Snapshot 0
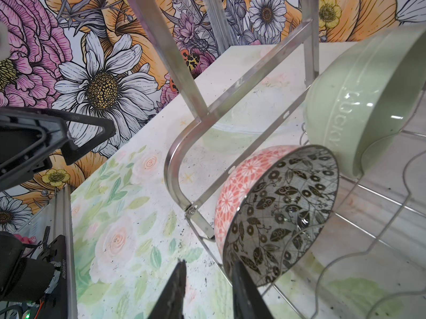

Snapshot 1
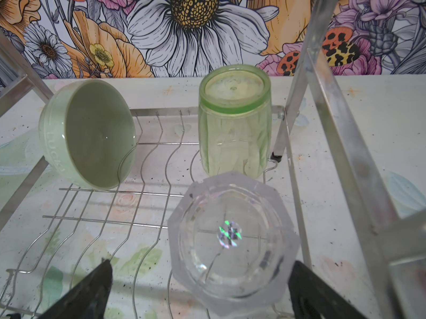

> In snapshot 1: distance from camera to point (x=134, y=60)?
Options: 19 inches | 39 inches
19 inches
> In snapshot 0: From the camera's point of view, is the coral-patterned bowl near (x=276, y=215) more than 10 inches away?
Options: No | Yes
No
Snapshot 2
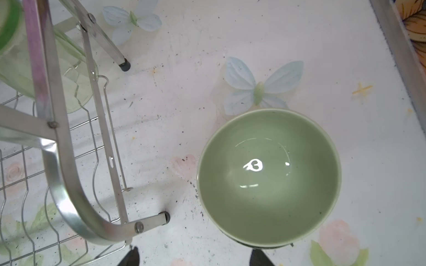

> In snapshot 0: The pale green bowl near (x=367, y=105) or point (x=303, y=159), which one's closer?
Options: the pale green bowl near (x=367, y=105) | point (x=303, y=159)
the pale green bowl near (x=367, y=105)
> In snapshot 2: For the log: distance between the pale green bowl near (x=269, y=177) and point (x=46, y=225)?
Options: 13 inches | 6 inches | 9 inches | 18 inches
13 inches
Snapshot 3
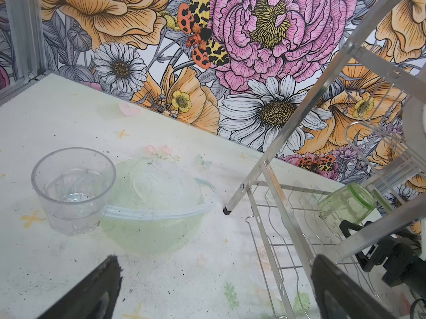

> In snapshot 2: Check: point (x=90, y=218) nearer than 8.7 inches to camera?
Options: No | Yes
Yes
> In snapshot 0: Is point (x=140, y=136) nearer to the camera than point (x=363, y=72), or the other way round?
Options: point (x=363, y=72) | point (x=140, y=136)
point (x=363, y=72)
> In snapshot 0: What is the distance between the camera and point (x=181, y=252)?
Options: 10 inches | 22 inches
10 inches
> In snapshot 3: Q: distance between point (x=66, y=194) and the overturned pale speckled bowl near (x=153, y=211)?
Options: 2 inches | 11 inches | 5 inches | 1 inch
5 inches
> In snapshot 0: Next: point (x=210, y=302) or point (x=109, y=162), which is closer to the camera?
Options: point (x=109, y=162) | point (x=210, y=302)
point (x=210, y=302)
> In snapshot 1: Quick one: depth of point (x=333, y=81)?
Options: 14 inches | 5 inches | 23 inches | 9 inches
5 inches
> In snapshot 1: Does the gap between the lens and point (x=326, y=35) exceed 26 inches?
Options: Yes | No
No
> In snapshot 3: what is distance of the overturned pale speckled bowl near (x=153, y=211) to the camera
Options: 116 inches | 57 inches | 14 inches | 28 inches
14 inches
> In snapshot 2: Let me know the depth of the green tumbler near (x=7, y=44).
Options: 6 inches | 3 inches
6 inches
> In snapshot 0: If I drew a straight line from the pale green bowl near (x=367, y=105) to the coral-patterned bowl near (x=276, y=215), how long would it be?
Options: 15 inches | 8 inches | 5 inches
5 inches
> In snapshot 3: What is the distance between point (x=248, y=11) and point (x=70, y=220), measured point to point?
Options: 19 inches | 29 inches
19 inches
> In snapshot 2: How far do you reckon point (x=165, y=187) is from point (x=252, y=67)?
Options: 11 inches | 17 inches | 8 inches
8 inches
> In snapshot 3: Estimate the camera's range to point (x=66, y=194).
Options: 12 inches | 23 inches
12 inches
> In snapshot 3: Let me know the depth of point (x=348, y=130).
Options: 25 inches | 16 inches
25 inches
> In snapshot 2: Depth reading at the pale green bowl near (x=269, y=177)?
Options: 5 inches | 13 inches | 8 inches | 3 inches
8 inches
